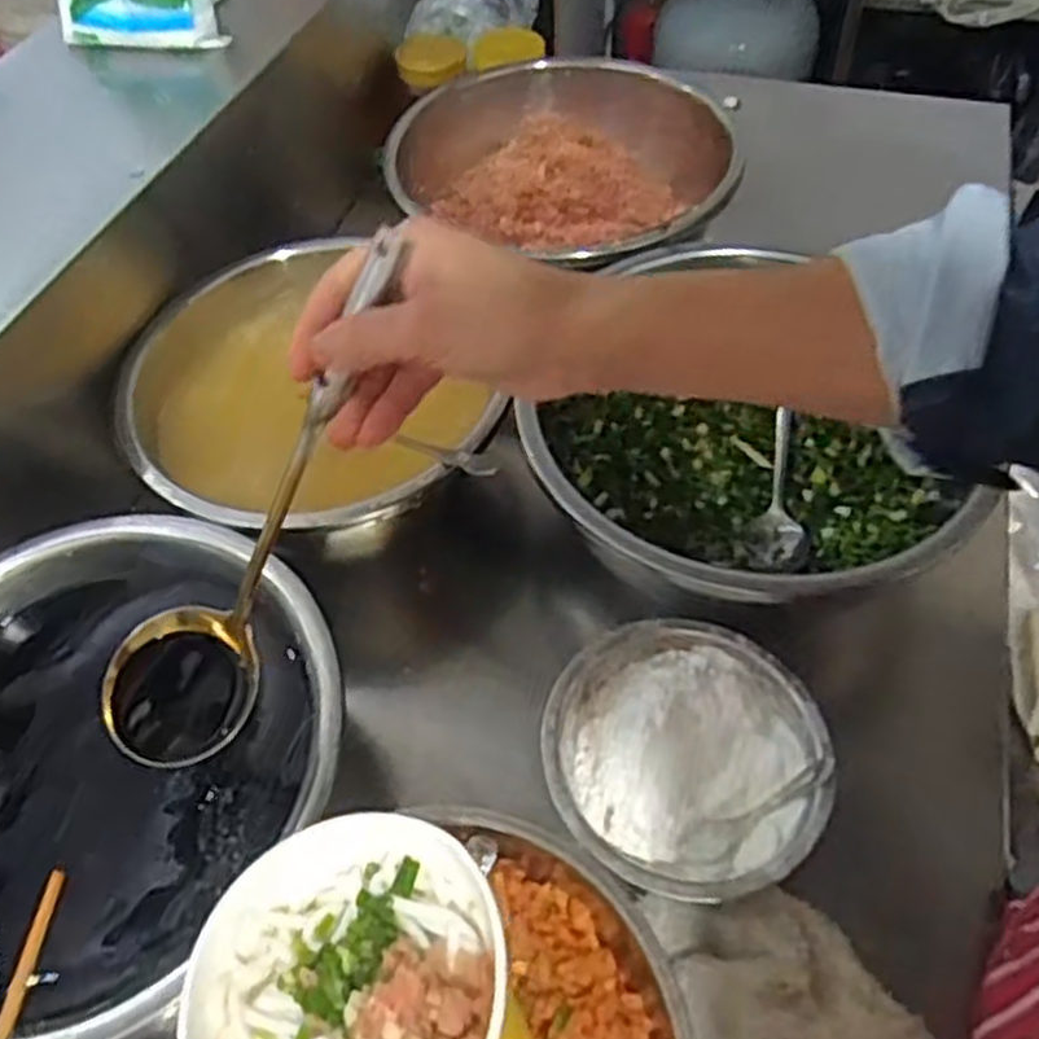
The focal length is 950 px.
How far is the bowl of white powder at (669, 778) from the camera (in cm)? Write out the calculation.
Endpoints: (540, 757), (833, 757)
True size ≈ 16.1 cm
Size in pixels = 833 - 540 = 293 px
Distance from the camera = focal length * true size / size in pixels = 950 * 16.1 / 293 = 52.2 cm
